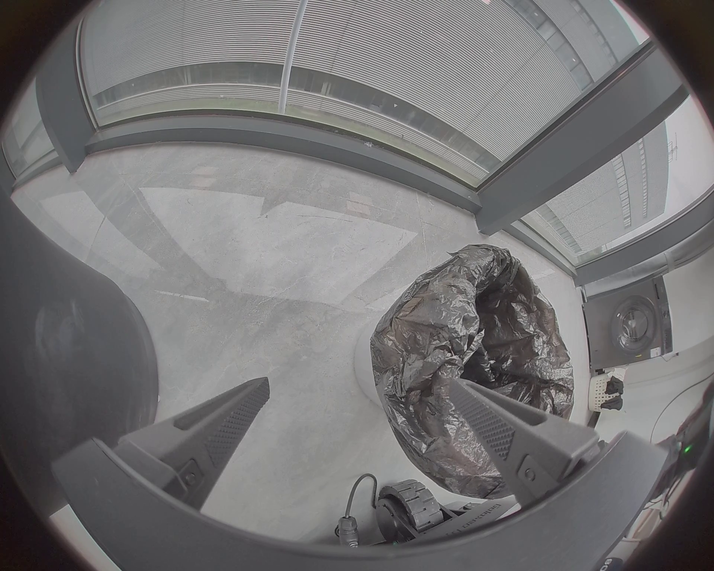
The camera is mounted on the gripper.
Depth estimate for the spot at pixel <465, 155>, please.
Options: 521mm | 1027mm
521mm
Between the spot at pixel <273, 189> and the spot at pixel <465, 155>, what's the distance?
Options: 2620mm | 615mm | 298mm | 1269mm
615mm
Depth of the spot at pixel <215, 176> minus depth of the spot at pixel <231, 372>?
Options: 76mm | 155mm | 38mm | 19mm
76mm
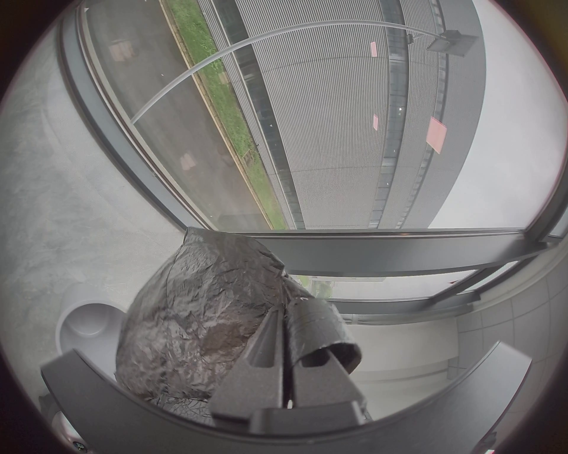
Depth estimate for the spot at pixel <167, 217>, please.
Options: 543mm | 916mm
543mm
Between the spot at pixel <349, 241> and the spot at pixel <152, 268>, what's the distance?
Options: 355mm | 762mm
762mm
Depth of the spot at pixel <152, 268> minus depth of the spot at pixel <165, 105>?
Options: 555mm | 1072mm | 287mm | 149mm
149mm
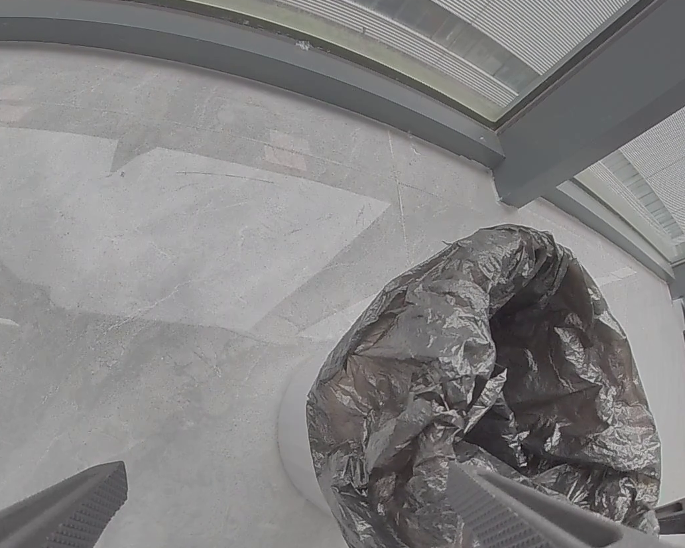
Depth estimate for the spot at pixel <93, 434>, please.
Options: 481mm | 1011mm | 229mm
229mm
Between the spot at pixel <416, 127> and the spot at pixel <256, 89>, what's the distance?
Options: 155mm | 270mm
270mm
Depth of the spot at pixel <416, 127> minus depth of the spot at pixel <225, 532>?
Options: 627mm | 160mm | 1240mm | 317mm
317mm
